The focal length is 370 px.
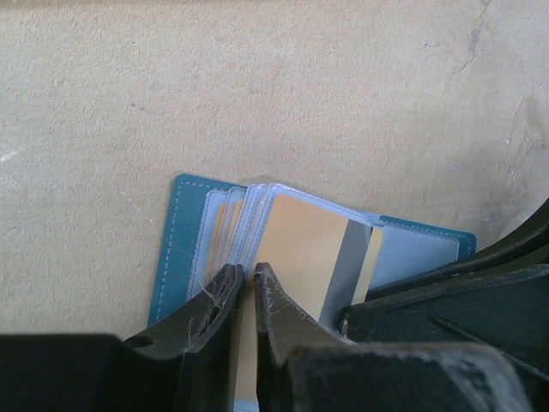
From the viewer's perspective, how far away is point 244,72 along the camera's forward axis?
0.158 metres

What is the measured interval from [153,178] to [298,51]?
86 mm

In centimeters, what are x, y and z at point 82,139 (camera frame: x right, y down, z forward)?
(-7.2, -2.5, 13.6)

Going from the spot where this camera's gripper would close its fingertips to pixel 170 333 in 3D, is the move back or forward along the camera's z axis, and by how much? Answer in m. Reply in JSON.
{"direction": "back", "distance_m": 0.072}

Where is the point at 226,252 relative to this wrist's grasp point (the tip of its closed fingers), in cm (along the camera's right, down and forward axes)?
(-0.9, -0.7, 0.8)

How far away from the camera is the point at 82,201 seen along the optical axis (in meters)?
0.137

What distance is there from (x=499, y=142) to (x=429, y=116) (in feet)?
0.186

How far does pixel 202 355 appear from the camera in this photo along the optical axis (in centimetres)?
6.3

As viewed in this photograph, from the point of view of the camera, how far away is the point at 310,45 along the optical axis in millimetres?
169

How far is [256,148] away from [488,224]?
0.154 metres

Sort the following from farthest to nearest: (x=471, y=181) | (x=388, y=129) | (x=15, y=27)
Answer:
(x=471, y=181)
(x=388, y=129)
(x=15, y=27)

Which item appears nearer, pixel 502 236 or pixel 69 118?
pixel 69 118

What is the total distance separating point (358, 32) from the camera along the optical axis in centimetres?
17.9

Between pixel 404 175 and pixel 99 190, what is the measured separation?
14.7 cm

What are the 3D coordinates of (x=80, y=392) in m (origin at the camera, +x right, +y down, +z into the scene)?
(-0.016, 0.015, 0.029)

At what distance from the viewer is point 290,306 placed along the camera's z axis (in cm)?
9.5

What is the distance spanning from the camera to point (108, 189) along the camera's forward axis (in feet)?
0.460

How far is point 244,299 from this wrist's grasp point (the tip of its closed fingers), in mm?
17

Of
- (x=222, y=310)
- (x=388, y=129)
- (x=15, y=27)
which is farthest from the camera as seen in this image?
(x=388, y=129)

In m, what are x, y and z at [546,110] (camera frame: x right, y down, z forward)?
(0.173, -0.061, 0.237)

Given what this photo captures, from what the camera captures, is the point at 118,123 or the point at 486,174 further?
the point at 486,174

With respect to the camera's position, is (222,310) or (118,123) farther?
(118,123)

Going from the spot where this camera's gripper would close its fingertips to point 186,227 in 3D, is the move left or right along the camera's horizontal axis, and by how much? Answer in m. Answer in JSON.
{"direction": "left", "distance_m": 0.025}

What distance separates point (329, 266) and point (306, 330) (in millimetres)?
92

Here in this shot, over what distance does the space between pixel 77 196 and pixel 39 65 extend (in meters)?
0.048

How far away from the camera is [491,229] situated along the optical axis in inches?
8.84

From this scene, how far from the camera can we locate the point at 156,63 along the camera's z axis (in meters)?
0.144
